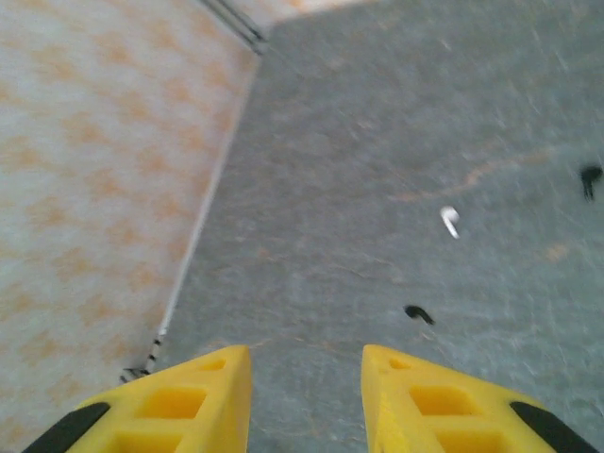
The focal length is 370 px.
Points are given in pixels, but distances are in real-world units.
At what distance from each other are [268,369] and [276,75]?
49.9 cm

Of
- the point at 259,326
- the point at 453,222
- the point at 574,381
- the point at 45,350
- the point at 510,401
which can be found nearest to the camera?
the point at 510,401

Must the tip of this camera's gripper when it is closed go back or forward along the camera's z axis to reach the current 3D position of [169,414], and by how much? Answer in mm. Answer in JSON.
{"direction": "back", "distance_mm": 21}

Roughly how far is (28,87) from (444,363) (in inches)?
25.99

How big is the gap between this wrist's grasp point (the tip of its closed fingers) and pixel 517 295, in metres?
0.330

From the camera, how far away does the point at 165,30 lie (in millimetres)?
661

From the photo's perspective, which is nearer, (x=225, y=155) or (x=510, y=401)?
(x=510, y=401)

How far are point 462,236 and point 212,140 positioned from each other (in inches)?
21.92

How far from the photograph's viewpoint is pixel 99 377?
2.229ft

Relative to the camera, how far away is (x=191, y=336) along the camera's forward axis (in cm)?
62.0

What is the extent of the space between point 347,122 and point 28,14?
18.71 inches

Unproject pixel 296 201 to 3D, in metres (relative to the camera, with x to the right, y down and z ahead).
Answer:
(-0.014, -0.033, 0.557)

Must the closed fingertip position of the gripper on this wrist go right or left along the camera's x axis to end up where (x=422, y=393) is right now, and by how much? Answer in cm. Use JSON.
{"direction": "right", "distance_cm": 2.2}

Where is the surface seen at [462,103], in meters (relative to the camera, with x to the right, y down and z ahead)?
(0.188, -0.143, 0.438)

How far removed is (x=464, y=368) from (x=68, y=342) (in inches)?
24.77

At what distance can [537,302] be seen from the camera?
340 mm

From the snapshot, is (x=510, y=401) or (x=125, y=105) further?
(x=125, y=105)

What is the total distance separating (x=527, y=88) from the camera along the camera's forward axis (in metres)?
0.398

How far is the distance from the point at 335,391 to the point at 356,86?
0.420m

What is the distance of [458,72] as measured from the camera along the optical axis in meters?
0.453

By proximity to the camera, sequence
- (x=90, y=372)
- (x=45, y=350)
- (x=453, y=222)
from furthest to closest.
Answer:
(x=90, y=372) → (x=45, y=350) → (x=453, y=222)

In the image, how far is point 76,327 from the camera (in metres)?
0.636

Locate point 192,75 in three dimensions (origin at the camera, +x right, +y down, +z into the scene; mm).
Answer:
(-220, -289, 716)

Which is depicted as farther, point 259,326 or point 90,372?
point 90,372

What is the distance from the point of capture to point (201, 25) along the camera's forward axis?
709 millimetres

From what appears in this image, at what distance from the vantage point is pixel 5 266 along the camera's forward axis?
546 mm

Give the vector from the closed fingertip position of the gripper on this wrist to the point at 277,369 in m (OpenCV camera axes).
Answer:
(-0.038, 0.162, 0.403)
